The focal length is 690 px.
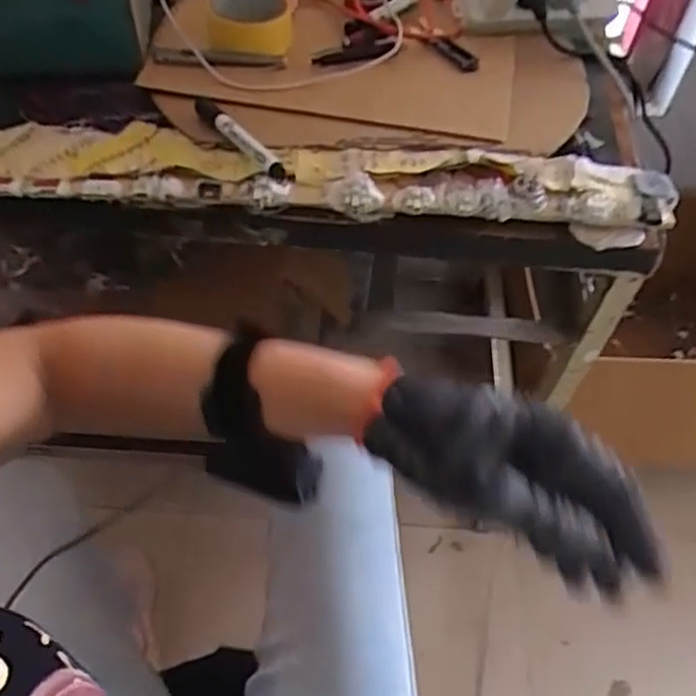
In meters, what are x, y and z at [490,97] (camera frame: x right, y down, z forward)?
(0.144, -0.253, 0.701)

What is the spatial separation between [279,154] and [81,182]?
7.06 inches

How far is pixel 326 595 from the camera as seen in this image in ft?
1.712

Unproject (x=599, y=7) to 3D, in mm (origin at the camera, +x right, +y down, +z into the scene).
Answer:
(299, -405, 825)

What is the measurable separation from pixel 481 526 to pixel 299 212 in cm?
82.6

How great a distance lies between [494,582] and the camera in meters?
1.216

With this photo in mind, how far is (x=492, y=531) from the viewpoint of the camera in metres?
1.252

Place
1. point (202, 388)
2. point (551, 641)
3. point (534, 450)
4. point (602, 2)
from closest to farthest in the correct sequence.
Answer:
point (534, 450)
point (202, 388)
point (602, 2)
point (551, 641)

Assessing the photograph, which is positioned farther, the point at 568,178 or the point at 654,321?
the point at 654,321

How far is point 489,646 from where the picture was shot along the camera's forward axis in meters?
1.182

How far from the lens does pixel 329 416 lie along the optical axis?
35.4cm

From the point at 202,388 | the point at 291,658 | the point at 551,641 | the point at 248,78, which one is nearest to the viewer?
the point at 202,388

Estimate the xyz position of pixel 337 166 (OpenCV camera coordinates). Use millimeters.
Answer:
(-10, -168, 643)

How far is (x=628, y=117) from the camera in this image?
0.790 meters

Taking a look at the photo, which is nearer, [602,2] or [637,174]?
[637,174]

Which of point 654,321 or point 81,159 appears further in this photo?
point 654,321

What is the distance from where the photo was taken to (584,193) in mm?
641

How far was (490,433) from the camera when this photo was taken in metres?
0.319

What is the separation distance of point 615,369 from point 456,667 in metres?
0.570

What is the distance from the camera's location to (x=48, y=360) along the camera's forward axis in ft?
1.291

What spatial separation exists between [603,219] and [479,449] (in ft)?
1.350

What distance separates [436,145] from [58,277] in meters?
0.560

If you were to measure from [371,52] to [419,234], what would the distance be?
23.5cm
